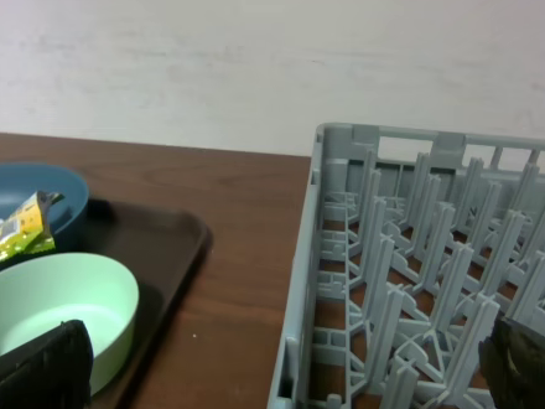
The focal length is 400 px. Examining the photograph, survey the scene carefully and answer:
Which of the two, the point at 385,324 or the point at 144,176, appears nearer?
the point at 385,324

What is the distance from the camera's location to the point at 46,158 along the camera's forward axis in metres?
0.573

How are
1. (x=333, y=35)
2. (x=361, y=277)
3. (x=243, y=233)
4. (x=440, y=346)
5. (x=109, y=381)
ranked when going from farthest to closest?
1. (x=333, y=35)
2. (x=243, y=233)
3. (x=361, y=277)
4. (x=440, y=346)
5. (x=109, y=381)

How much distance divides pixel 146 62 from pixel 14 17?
18.9cm

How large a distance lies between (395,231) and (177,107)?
359 millimetres

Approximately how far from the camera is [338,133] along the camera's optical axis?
44.6 cm

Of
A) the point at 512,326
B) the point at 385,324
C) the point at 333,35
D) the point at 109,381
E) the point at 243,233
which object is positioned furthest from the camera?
the point at 333,35

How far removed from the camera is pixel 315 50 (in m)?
0.527

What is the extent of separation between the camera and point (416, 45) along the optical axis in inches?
20.03

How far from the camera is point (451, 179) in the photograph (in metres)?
0.448

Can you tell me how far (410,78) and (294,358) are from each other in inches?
17.92

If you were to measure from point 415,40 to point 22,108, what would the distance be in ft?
1.900

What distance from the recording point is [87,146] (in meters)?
0.613

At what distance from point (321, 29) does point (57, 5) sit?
35.3cm

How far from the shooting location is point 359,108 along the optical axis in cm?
55.7

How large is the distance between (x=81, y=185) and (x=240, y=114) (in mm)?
254

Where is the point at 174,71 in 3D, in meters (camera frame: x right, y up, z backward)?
(-0.137, 0.186, -0.564)

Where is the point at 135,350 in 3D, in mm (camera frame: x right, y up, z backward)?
(-100, -106, -294)

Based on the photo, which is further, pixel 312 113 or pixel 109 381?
pixel 312 113

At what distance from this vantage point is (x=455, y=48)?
0.505 m

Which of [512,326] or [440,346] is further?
[440,346]

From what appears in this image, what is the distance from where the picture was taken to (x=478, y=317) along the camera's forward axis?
22.5 centimetres

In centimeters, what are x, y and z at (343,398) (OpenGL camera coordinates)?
(4.7, -12.8, -26.3)
